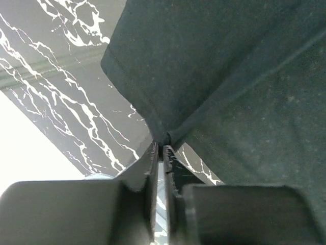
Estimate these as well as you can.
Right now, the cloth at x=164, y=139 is 1.9 inches from the gripper tips.
